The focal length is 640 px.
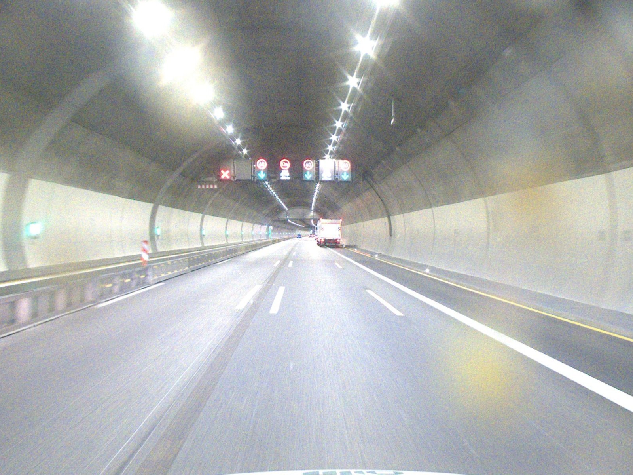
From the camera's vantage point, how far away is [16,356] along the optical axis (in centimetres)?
770

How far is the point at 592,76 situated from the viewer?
13.4 metres

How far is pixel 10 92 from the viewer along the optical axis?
17.6 metres

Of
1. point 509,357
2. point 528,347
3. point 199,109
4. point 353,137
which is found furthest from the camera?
point 353,137

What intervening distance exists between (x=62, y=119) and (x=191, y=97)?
326 inches

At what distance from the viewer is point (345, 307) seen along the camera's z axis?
547 inches

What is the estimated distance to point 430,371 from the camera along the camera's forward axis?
292 inches

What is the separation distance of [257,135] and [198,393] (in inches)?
1508

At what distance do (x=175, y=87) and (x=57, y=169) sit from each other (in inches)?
222

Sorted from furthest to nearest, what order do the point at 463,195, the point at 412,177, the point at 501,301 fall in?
the point at 412,177
the point at 463,195
the point at 501,301

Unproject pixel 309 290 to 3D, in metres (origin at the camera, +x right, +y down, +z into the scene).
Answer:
(-0.19, 1.41, 17.98)

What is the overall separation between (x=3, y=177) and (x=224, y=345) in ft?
47.4

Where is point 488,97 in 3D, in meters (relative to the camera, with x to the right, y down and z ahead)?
(5.01, -3.88, 18.59)

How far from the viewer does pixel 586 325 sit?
12173 mm

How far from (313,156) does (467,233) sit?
28754 millimetres

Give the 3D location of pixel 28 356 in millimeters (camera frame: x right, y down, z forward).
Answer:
(-3473, 1363, 7723)

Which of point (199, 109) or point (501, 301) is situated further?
point (199, 109)

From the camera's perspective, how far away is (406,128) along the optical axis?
28.6 m

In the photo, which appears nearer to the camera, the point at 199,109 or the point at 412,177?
the point at 199,109

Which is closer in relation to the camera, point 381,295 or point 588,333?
point 588,333

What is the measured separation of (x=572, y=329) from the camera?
11837mm

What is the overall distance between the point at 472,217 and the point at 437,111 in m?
5.49

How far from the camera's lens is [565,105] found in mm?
15135
